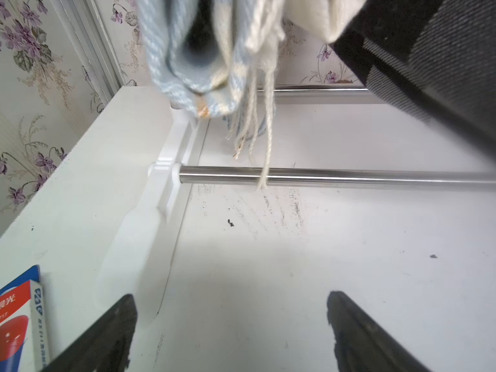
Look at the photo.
Query: The marker box seen at <2, 323>, left or right of the fingertips, and how much?
1: left by 6 inches
2: right by 6 inches
Result: 1
Query: distance from camera to the marker box seen at <2, 323>?
1: 12 inches
2: 6 inches
3: 9 inches
4: 4 inches
Result: 2
Query: According to the camera on the gripper, do we move up or down to point at the marker box seen at <2, 323>?
1: down
2: up
Result: 1
